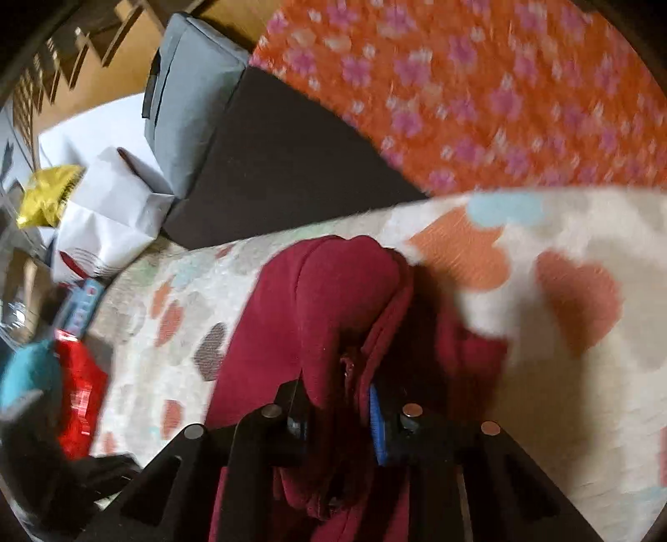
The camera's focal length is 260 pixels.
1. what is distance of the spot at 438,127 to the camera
21.2 cm.
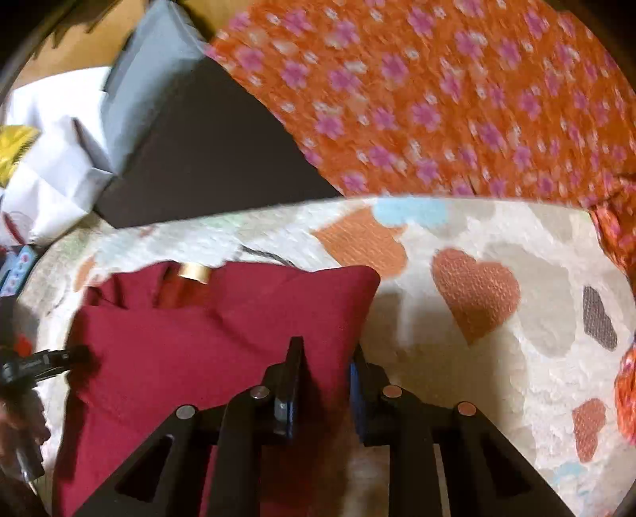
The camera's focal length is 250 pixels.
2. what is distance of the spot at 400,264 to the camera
21.9 cm.
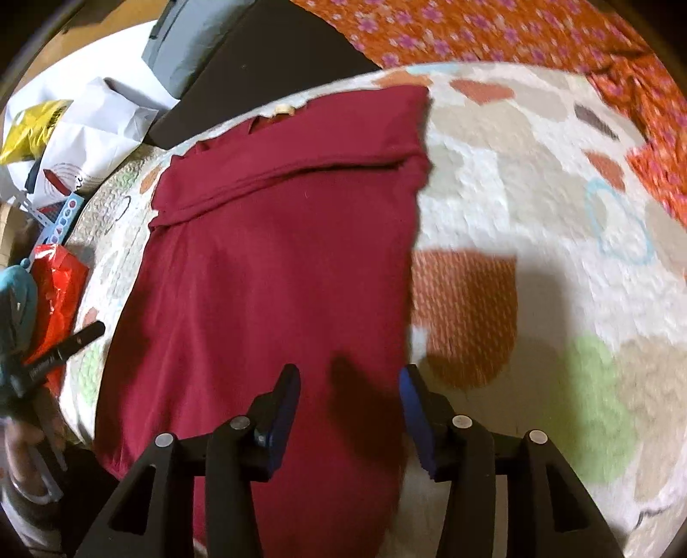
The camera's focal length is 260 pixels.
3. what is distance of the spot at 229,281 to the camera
20.4 cm.
